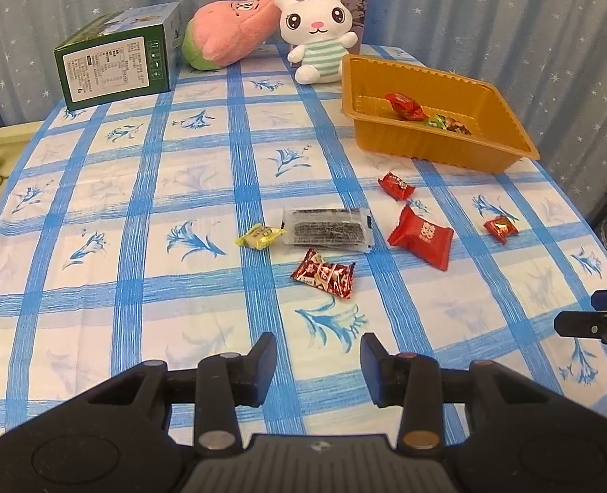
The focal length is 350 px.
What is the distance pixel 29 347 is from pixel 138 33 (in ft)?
1.57

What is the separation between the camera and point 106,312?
274 millimetres

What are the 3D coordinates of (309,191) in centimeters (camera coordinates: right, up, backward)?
(0.7, 6.2, -39.0)

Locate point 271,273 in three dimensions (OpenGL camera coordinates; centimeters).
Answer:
(-2.9, -2.4, -31.5)

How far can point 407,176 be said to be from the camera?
42.1 centimetres

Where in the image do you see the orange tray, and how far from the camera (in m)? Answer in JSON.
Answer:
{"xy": [441, 156], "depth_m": 0.430}

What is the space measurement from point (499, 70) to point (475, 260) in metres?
0.73

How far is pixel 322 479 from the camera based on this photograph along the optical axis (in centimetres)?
4.9

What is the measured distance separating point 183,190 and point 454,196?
32.6 cm

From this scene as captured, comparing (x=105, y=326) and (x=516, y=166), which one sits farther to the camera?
(x=516, y=166)

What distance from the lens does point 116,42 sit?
1.443 feet

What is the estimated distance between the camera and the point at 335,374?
10.11 inches

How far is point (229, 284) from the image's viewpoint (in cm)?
30.5

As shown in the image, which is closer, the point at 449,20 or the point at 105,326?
the point at 105,326

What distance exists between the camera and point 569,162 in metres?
1.01

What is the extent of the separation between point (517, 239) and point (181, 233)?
0.38 meters

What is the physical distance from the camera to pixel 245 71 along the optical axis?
599mm

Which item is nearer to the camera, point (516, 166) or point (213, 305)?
point (213, 305)
